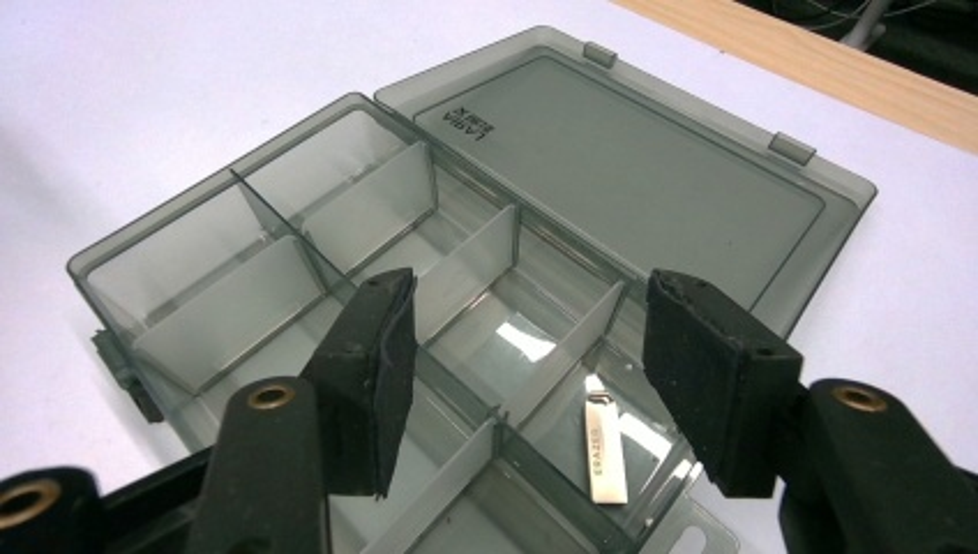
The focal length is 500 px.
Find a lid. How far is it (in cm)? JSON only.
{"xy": [697, 195], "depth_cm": 23.7}
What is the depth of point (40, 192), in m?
0.244
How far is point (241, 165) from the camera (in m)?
0.197
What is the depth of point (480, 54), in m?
0.273
